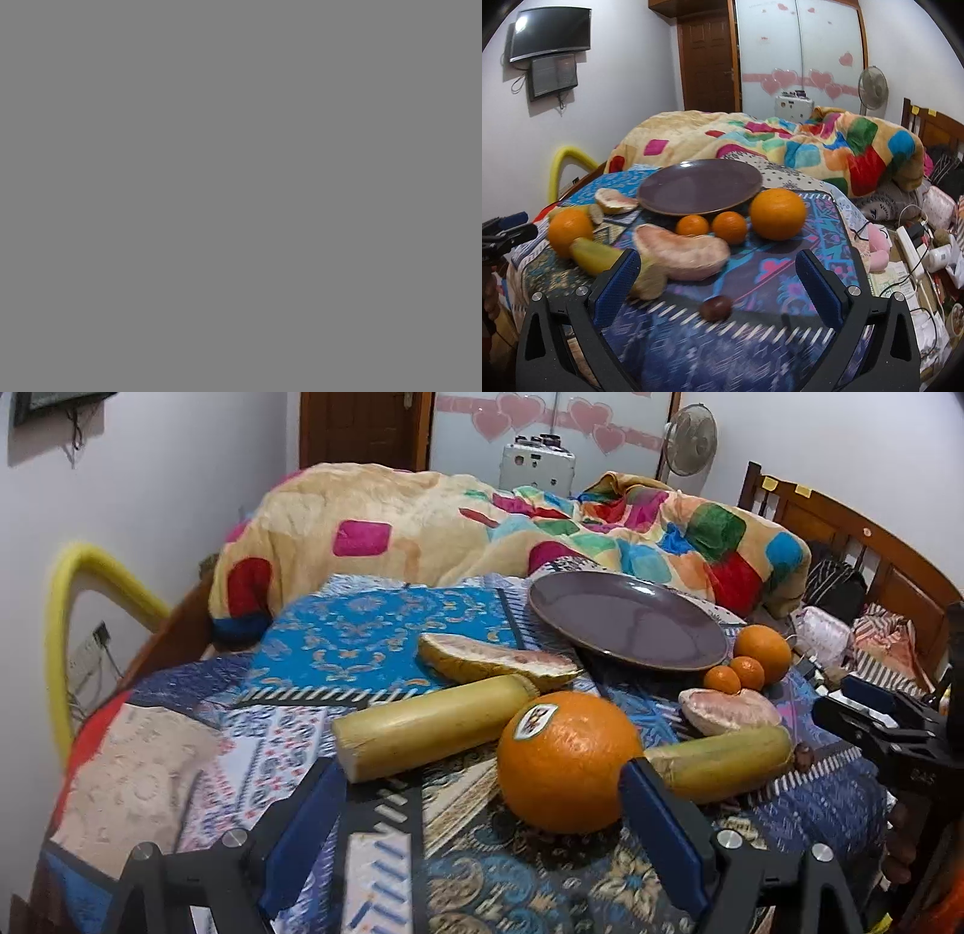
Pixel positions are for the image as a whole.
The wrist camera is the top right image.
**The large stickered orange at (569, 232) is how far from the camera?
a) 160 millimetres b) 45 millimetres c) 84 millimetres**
a)

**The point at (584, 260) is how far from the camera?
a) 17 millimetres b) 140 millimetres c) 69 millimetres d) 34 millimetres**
b)

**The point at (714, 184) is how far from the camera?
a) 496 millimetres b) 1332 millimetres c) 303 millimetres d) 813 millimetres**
c)

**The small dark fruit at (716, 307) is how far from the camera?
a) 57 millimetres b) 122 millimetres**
b)

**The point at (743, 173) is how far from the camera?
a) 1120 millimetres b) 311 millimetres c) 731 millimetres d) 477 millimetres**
b)

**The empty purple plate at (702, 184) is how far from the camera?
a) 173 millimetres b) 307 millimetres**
b)

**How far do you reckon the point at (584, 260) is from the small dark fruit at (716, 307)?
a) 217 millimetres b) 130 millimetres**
b)

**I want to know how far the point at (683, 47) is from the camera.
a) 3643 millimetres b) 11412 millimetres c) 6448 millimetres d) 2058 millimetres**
d)

